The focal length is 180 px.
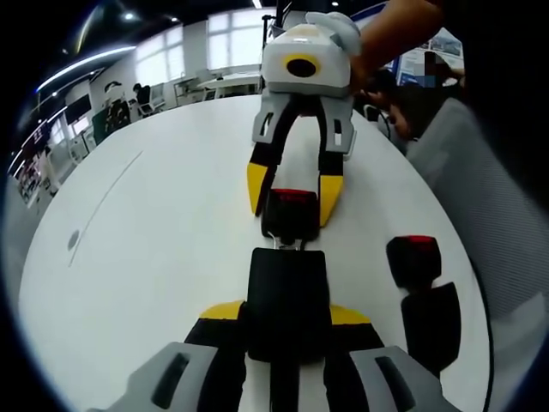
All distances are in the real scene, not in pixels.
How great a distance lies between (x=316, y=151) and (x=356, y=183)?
91 mm

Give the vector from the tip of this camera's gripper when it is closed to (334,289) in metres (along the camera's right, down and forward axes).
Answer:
(0.039, -0.001, 0.021)

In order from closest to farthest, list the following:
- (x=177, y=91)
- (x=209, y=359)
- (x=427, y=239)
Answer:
(x=209, y=359) < (x=427, y=239) < (x=177, y=91)

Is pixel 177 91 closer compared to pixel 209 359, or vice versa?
pixel 209 359

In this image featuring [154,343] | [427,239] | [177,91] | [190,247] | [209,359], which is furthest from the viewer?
[177,91]

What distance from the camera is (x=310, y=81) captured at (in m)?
0.12

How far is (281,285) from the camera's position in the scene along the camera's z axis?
103 mm

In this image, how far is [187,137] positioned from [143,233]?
257mm

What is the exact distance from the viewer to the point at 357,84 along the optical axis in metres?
0.14

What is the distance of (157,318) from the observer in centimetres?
11.0

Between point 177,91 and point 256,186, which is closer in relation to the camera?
point 256,186

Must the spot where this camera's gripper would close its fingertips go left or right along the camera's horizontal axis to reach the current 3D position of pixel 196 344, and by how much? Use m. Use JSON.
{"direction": "left", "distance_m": 0.041}

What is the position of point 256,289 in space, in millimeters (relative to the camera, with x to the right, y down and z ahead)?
(-15, 42, 102)

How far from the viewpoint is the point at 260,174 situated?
168mm

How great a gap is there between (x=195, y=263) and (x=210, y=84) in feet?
6.79

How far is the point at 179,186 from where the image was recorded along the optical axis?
0.22m

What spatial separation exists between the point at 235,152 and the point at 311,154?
0.12m

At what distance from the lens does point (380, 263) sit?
0.15m

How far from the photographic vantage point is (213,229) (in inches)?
6.82

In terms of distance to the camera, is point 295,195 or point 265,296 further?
point 295,195

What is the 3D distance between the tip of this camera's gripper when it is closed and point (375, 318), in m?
0.08

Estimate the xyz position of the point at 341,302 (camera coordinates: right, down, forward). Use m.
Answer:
(0.048, 0.067, 0.129)

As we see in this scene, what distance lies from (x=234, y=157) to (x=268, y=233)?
0.520 ft

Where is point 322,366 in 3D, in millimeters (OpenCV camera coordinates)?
(28, 103, 94)

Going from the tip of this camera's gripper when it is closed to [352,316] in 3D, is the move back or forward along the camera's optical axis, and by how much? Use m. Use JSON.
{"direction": "back", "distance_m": 0.031}

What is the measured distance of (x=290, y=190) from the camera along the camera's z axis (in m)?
0.17

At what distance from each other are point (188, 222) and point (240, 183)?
8.1 cm
